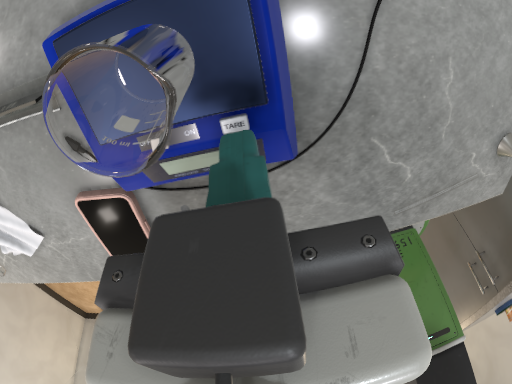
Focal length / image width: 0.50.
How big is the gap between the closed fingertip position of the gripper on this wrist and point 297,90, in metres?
0.08

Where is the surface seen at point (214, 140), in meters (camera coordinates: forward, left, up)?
(0.175, 0.029, 0.036)

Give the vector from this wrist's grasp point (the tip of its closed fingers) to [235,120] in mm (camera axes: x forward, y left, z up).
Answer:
(5, 4, 21)

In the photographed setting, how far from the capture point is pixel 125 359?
0.05 m

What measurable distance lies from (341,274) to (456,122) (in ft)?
0.90

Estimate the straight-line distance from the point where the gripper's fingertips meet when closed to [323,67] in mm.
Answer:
100

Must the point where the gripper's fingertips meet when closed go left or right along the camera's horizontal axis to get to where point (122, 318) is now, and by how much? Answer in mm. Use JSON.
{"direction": "left", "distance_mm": 29}

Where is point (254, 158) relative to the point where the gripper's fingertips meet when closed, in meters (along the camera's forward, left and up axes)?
(-0.034, -0.008, -0.009)

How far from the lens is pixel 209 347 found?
34mm

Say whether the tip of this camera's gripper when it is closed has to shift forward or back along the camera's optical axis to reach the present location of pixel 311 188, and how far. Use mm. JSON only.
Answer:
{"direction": "forward", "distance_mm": 114}

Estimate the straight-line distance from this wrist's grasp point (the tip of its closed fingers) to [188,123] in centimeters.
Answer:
4.2

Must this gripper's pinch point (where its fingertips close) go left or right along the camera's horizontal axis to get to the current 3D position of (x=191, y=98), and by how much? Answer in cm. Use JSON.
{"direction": "left", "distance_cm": 3.0}

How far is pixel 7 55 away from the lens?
0.428 feet

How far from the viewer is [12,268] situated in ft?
1.22

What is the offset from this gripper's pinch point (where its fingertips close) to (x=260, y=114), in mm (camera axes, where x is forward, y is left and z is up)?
(8, -12, 26)

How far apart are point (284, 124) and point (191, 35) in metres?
0.09

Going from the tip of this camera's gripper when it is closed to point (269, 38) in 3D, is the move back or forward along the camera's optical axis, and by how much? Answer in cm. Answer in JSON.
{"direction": "back", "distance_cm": 2.6}

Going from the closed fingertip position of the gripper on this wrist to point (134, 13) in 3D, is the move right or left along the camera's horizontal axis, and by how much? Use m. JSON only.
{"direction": "left", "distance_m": 0.057}

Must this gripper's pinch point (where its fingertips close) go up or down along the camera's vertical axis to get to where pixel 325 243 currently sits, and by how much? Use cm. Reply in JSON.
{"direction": "down", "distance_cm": 4.0}

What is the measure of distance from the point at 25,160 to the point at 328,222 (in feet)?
1.24
